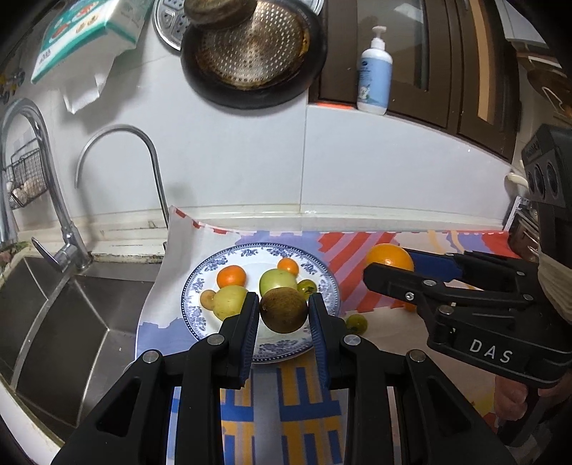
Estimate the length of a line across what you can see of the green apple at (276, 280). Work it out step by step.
Actual size: about 4.9 cm
Edges: (258, 285), (296, 276)
Size in pixels = sqrt((296 - 258)^2 + (285 - 276)^2) = 39 px
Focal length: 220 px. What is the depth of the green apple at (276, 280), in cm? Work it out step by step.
Distance from the camera = focal length * actual size / size in pixels = 220 * 4.9 / 39 = 27.6 cm
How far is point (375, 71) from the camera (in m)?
0.27
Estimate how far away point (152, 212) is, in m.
0.40
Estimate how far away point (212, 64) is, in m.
0.23
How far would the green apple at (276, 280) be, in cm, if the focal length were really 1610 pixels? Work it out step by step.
Distance from the camera = focal length * actual size / size in pixels = 1610 * 4.9 / 39 = 202.3 cm
